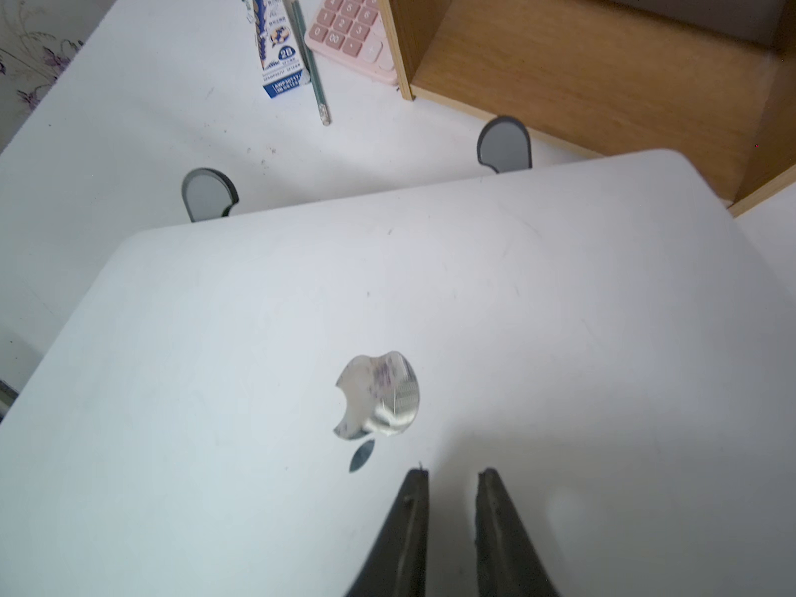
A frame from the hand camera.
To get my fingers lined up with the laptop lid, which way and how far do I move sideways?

1.4 cm right

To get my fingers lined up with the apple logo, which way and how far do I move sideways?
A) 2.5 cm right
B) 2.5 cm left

B

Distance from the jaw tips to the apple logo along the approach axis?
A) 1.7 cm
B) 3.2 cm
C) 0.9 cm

B

